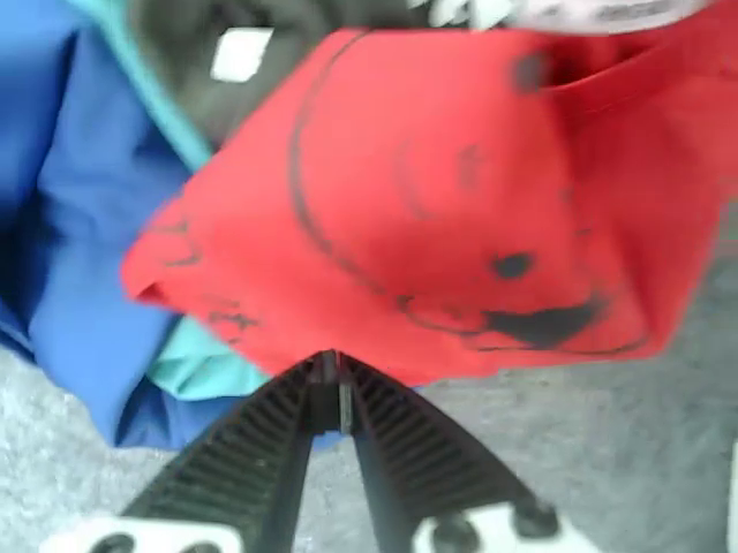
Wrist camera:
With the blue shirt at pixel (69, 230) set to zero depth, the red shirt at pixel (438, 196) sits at -0.065m.
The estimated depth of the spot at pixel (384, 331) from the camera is 0.154m.
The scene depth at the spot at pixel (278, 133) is 0.114m.
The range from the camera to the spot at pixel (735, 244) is 0.202m.
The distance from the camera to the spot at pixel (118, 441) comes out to 0.199m.
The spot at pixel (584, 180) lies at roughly 0.166m from the camera.
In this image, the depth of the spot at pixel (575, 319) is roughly 0.134m.
